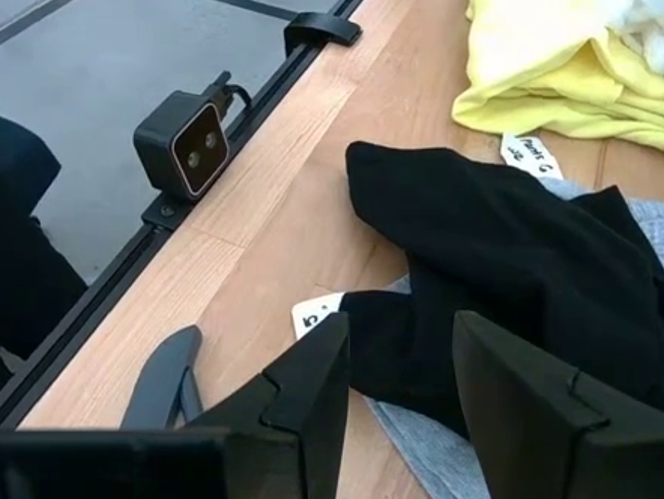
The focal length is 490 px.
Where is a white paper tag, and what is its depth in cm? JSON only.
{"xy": [525, 154], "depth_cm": 33.3}
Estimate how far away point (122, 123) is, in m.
1.536
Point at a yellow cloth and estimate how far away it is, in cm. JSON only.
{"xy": [562, 80], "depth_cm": 32.8}
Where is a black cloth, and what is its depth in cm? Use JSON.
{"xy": [455, 202], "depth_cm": 26.6}
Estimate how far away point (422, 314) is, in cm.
22.5
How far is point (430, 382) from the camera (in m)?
0.215
